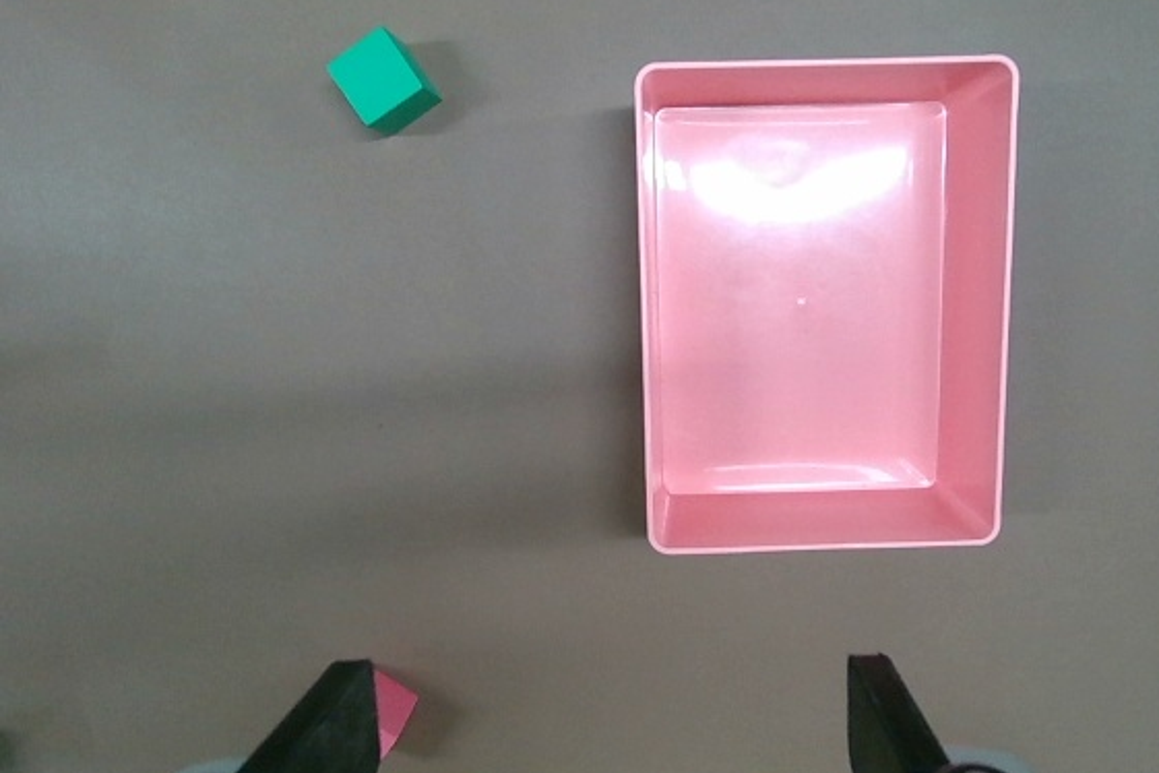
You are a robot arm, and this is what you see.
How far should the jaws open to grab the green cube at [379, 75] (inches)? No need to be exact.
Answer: About 2 inches.
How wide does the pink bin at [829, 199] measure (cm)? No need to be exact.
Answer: About 25 centimetres.
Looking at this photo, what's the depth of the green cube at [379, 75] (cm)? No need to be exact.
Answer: About 54 centimetres.
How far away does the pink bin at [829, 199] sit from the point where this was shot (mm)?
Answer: About 605 millimetres.
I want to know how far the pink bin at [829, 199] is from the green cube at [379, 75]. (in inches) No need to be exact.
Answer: About 13 inches.
